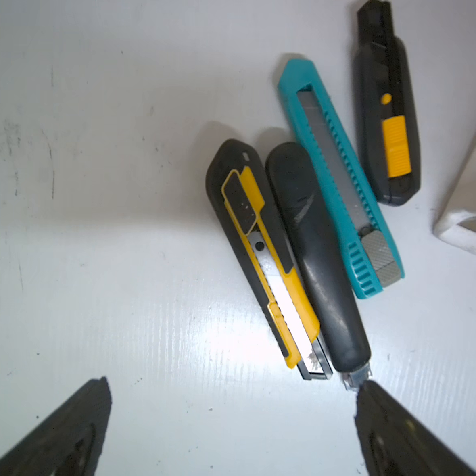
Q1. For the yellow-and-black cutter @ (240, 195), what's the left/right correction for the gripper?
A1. The lateral move that lines the hand up with the yellow-and-black cutter @ (240, 195) is 0.4 cm right.

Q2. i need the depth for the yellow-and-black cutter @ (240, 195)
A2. From the viewpoint of this photo, the yellow-and-black cutter @ (240, 195) is 15.3 cm away.

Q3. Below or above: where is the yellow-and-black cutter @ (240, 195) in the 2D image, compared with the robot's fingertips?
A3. The yellow-and-black cutter @ (240, 195) appears above the robot's fingertips in the 2D image.

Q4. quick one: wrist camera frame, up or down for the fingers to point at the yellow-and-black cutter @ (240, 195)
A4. Aiming the end effector at the yellow-and-black cutter @ (240, 195) requires, in the camera image, a move up.

